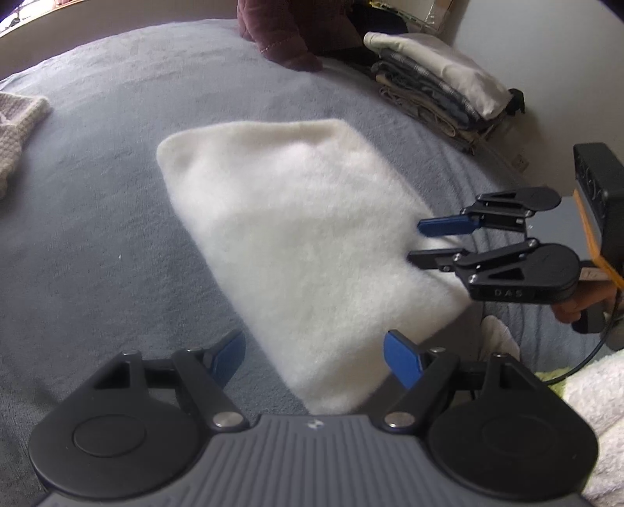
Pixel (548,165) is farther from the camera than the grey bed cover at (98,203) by 100 centimeters.
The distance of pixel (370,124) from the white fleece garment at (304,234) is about 32 centimeters.
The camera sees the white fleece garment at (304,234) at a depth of 22 centimeters.
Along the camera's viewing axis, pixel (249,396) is 19 centimeters out.
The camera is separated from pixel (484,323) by 30 centimeters.
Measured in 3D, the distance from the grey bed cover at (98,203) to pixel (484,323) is 44 centimeters.
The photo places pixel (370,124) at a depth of 44 centimeters.
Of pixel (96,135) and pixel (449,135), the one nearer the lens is pixel (96,135).
